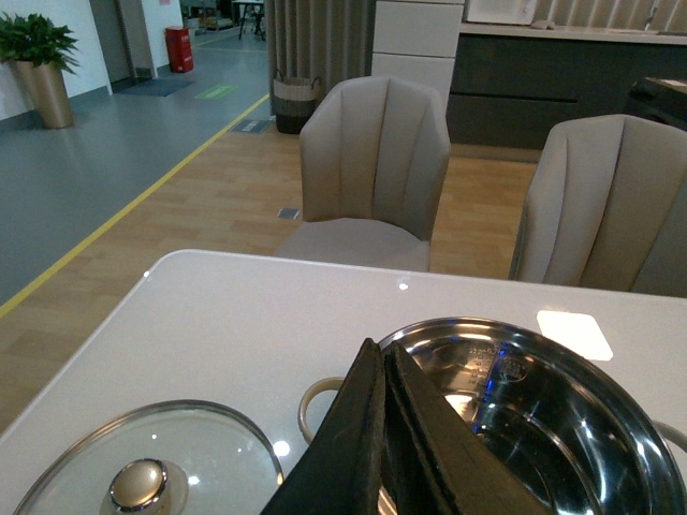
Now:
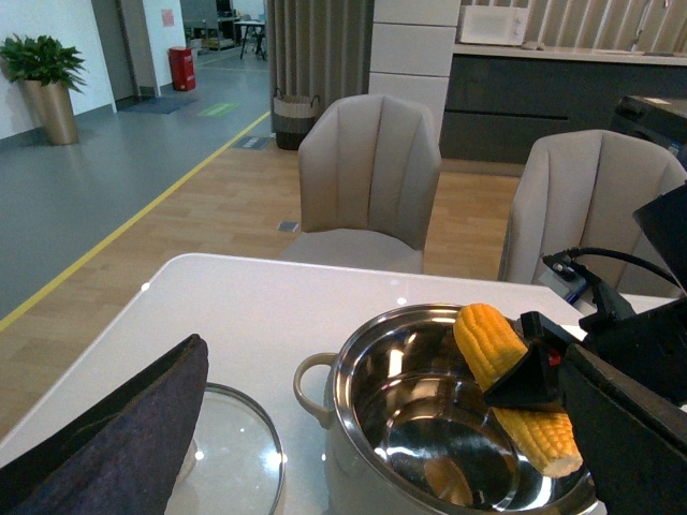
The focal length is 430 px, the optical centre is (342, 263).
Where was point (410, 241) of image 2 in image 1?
[417, 232]
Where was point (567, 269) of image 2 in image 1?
moved
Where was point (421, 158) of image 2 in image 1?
[429, 144]
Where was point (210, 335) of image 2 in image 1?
[205, 342]
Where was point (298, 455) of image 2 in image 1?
hidden
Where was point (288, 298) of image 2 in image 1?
[289, 300]
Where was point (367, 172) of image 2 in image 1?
[372, 158]
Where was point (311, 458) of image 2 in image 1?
hidden
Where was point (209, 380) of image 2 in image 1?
[202, 397]
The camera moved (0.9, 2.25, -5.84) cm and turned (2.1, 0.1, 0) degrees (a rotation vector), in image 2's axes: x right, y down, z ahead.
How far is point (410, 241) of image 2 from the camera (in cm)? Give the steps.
Match in image 1: (417, 232)
Lens distortion: small
Without the rotation = (417, 232) rotated by (-2.1, -0.1, 0) degrees = (416, 248)
Parallax in y = 248 - 241 = 7 px, too small to triangulate
Estimated depth: about 147.8 cm
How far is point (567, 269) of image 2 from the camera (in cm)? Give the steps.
Match in image 1: it moved, so can't triangulate
Estimated depth: about 32.4 cm
